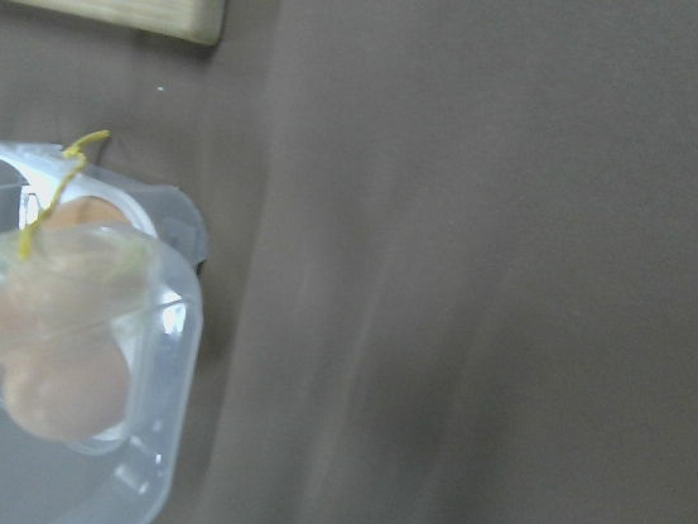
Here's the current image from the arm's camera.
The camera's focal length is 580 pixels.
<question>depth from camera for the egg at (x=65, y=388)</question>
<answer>19.4 centimetres</answer>
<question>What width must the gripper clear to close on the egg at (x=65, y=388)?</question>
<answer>4.1 centimetres</answer>
